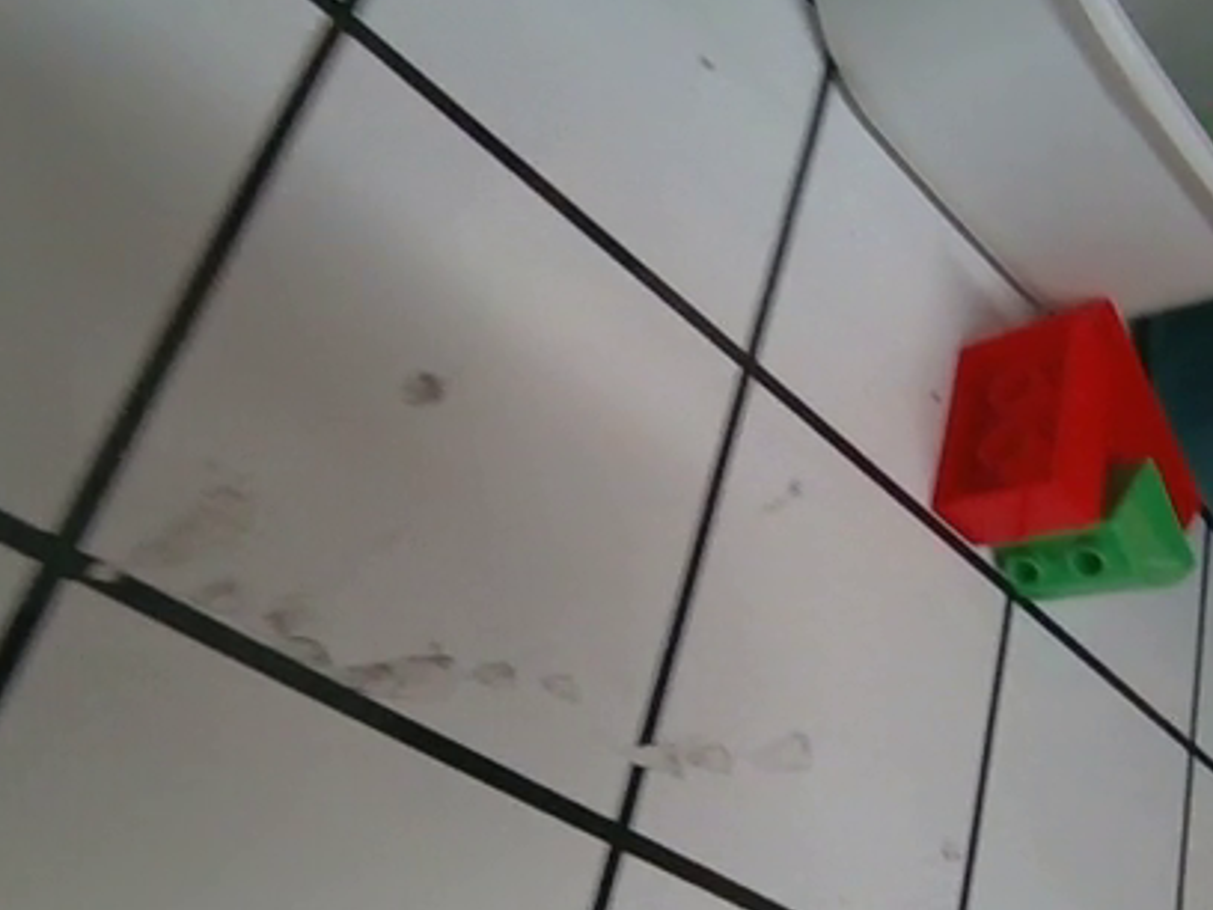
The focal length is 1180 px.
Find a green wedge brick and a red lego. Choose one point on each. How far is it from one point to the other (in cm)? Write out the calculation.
Green wedge brick: pixel (1140, 548), depth: about 27.1 cm
Red lego: pixel (1053, 399), depth: about 26.3 cm
Offset in the image plane: about 4.0 cm
Depth offset = 27.1 - 26.3 = 0.8 cm
Total distance = sqrt(offset in the image plane^2 + depth offset^2) = sqrt(4.0^2 + 0.8^2) = 4.1 cm
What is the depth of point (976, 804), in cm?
26.8
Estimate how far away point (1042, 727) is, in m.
0.291
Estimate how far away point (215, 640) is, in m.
0.159
